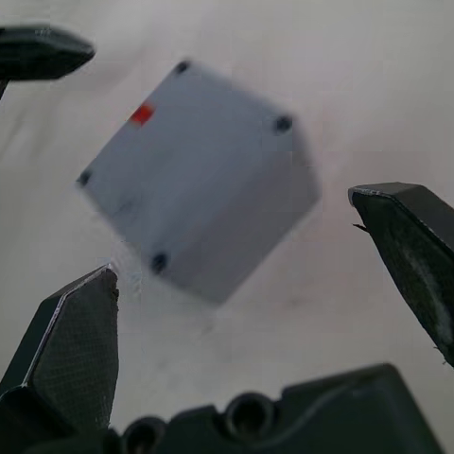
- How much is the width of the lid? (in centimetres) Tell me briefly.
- A grasp on the lid requires a jaw opening of about 9.3 cm.
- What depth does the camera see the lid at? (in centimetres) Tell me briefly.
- The estimated depth of the lid from the camera is 14.4 cm.
